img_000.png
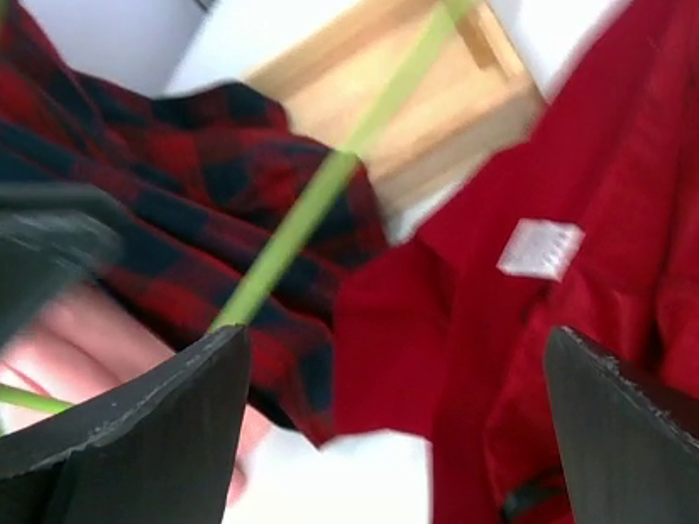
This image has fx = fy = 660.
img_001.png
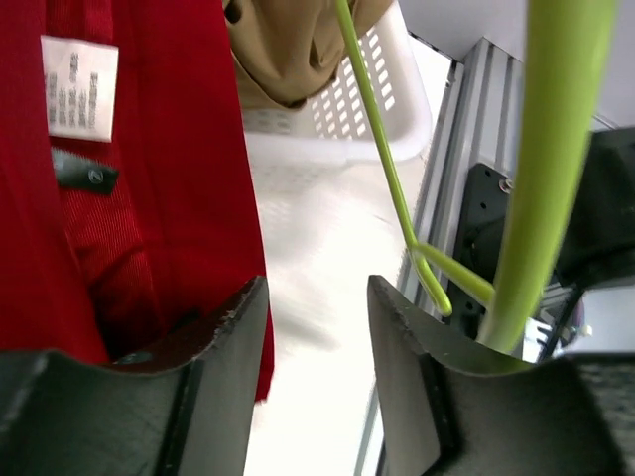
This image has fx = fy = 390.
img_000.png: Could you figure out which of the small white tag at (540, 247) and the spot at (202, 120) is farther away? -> spot at (202, 120)
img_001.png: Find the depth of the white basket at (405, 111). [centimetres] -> 22.6
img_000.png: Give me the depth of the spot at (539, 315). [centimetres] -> 33.6
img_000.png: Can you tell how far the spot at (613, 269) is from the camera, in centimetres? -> 30.5
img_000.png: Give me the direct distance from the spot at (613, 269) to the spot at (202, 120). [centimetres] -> 50.4
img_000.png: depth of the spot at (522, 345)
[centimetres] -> 34.2
